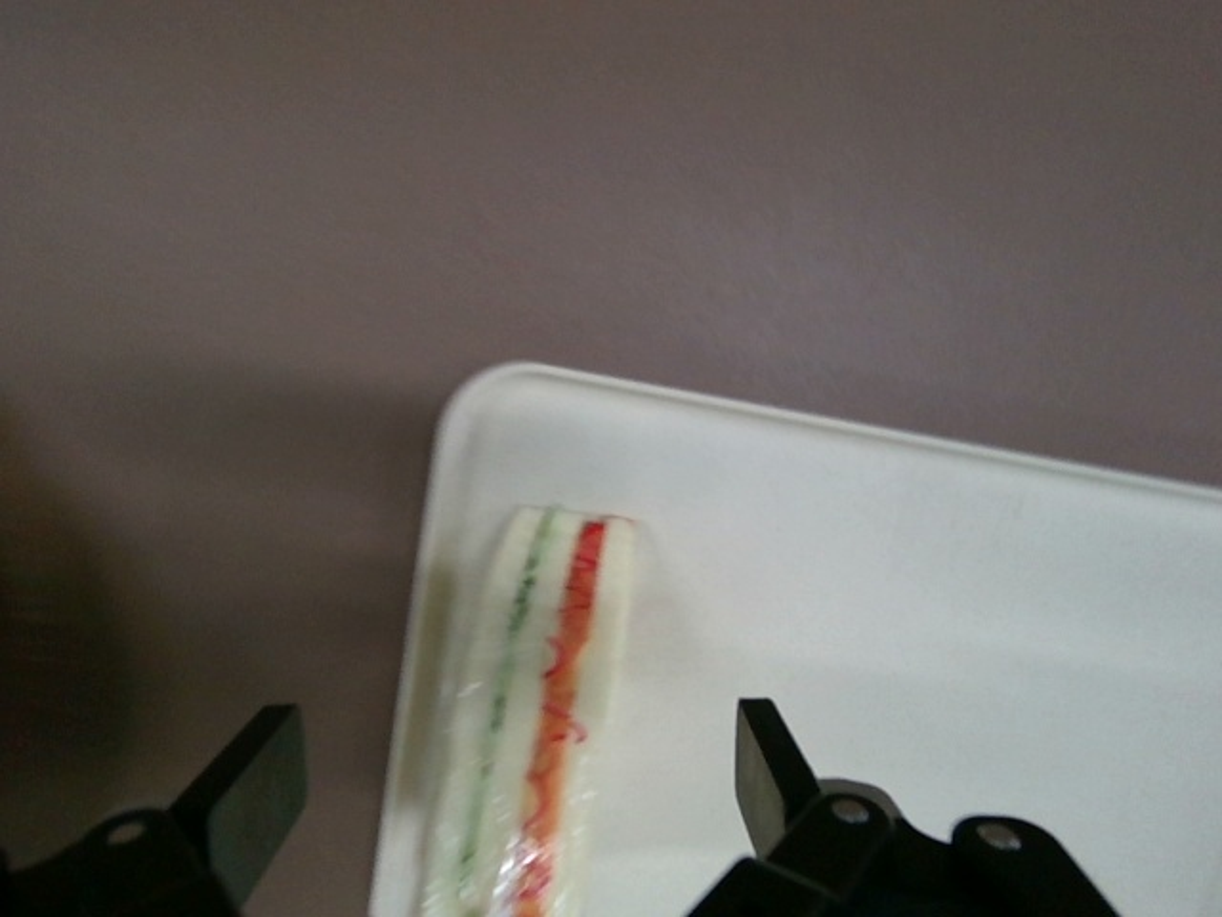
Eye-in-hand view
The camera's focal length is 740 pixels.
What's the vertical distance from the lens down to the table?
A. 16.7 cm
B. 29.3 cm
B

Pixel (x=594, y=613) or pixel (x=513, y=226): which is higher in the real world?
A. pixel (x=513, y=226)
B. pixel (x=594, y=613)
B

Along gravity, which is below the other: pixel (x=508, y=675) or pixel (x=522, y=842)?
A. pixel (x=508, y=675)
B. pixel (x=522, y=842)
A

